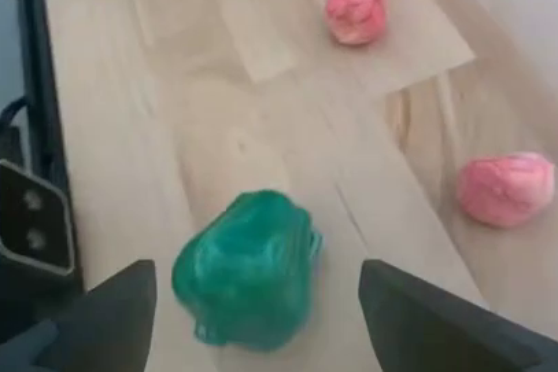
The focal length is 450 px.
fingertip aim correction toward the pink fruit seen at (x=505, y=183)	right: 3.3 inches, up: 0.3 inches
